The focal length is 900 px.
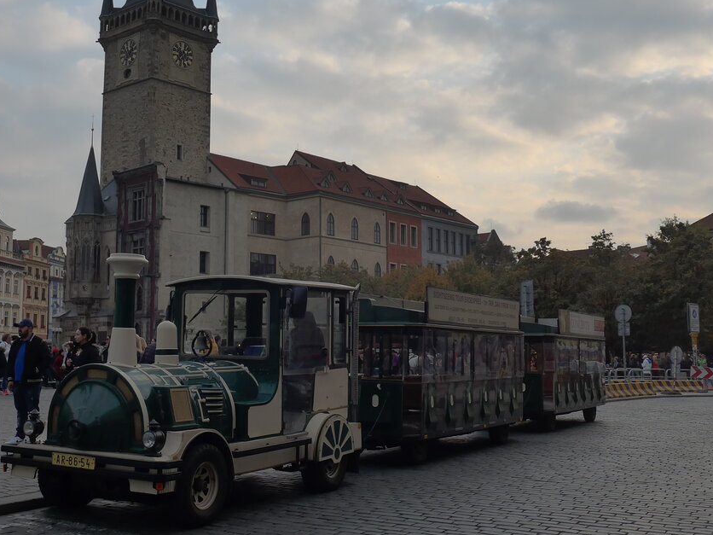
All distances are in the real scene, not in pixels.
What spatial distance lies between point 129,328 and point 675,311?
161 ft

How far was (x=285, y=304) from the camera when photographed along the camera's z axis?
32.7ft

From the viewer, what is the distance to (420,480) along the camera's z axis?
11911 millimetres

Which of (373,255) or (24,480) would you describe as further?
(373,255)

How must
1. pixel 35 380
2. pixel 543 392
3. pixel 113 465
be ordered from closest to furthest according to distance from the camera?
1. pixel 113 465
2. pixel 35 380
3. pixel 543 392

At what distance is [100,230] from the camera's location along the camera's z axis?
226 feet

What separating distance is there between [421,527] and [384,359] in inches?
220

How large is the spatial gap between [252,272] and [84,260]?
12.9 m

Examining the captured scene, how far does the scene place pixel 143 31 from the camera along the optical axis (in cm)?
6889

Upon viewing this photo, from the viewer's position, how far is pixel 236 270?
69.7 m

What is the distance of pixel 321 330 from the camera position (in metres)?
10.6

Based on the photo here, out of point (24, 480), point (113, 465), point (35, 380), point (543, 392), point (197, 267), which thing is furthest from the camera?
point (197, 267)

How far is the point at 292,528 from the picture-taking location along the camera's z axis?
8.41 meters

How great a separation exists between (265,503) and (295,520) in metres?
1.07

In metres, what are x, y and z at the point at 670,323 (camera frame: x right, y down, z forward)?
(18.40, 3.27, 54.06)

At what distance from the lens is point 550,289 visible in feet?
179

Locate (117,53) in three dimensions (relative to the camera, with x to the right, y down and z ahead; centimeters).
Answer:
(-1930, -1727, 7131)

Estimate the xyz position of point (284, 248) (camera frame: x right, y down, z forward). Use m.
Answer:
(-5.93, -1.55, 73.86)

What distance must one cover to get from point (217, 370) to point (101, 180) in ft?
213

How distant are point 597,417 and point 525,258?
3358 centimetres

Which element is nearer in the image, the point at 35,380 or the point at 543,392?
the point at 35,380

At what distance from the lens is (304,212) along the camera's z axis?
73.3 m

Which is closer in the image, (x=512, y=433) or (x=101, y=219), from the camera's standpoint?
(x=512, y=433)
